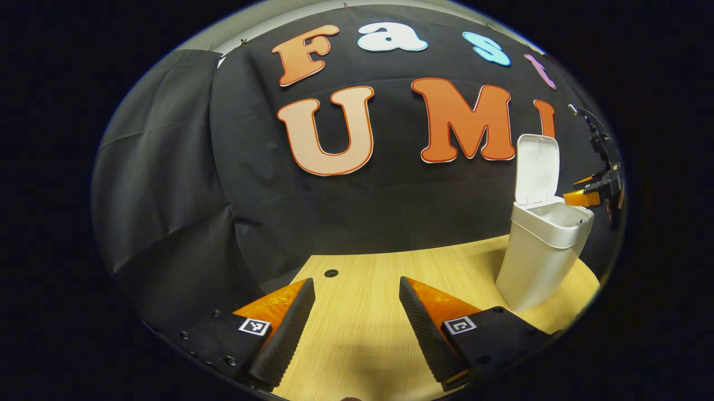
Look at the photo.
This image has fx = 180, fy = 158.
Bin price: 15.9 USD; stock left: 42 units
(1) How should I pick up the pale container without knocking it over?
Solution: Grip it gently around its body and keep it upright, taking care not to pull on the raised lid.
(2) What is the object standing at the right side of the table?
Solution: A white bin with its lid open
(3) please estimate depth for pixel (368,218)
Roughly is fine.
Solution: 61 cm.
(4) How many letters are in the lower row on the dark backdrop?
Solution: There are three letters in the lower row.
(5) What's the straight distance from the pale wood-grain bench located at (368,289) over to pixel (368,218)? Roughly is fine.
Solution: 27 cm.
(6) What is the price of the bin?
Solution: The bin costs 15.9 USD.
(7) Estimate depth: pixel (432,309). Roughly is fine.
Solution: 9 cm.
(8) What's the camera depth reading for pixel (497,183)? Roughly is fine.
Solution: 48 cm.
